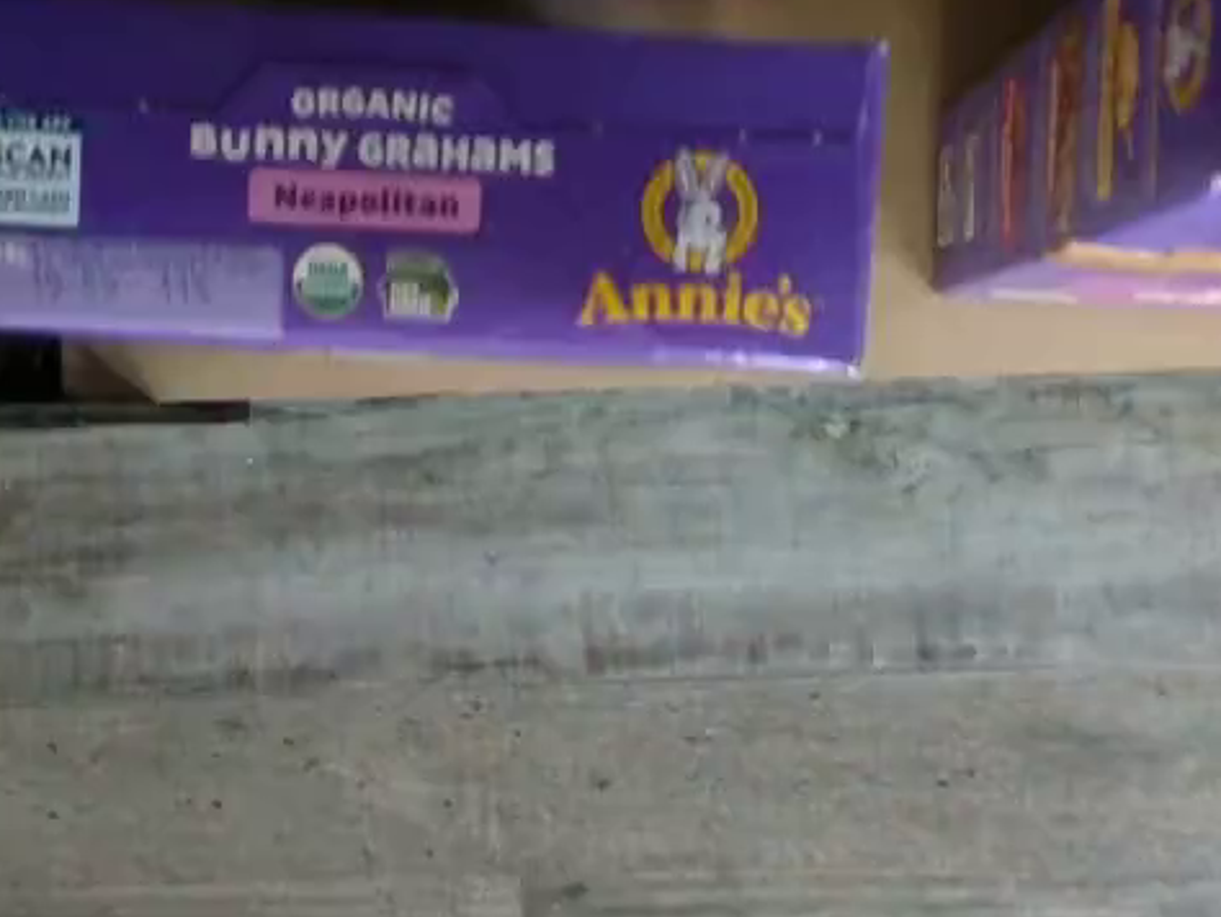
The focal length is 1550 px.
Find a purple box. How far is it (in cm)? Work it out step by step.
Pixel: (266, 179)
Edge pixels: (363, 352), (385, 18)
Span in pixels = √((385 − 363)² + (352 − 18)²) = 335 px
Actual span ≈ 4.5 cm
Depth = focal length × actual span ÷ span in pixels = 1550 × 4.5 ÷ 335 = 20.8 cm
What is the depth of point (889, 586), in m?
0.473
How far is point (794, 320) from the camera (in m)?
0.208
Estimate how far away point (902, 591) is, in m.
0.473
